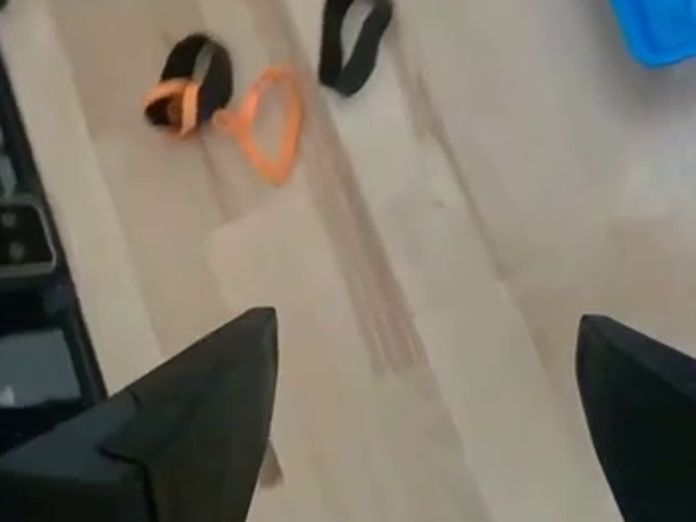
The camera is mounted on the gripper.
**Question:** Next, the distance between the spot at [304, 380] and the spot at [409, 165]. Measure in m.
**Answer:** 0.117 meters

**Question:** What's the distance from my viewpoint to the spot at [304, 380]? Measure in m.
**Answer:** 0.321 meters

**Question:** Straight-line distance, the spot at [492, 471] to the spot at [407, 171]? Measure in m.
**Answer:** 0.139 meters

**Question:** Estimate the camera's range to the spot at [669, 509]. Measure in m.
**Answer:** 0.079 meters

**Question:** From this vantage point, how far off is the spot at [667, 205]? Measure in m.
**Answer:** 0.252 meters

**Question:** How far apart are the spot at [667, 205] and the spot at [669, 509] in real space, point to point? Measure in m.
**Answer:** 0.201 meters

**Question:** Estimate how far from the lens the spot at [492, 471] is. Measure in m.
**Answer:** 0.285 meters

